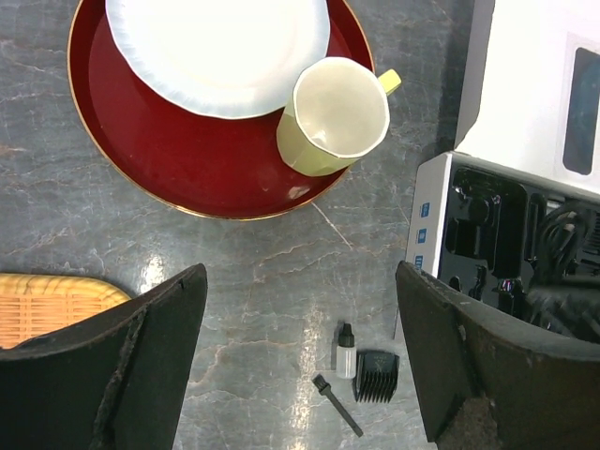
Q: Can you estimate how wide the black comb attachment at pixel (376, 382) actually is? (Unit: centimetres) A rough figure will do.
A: 5 centimetres wide.
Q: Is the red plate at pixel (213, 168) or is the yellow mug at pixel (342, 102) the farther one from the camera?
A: The red plate is further.
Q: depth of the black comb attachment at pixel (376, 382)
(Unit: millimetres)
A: Roughly 389 millimetres.
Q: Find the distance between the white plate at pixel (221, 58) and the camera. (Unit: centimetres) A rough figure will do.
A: About 36 centimetres.
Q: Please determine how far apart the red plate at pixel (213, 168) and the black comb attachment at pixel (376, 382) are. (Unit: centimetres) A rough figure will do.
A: Just about 28 centimetres.
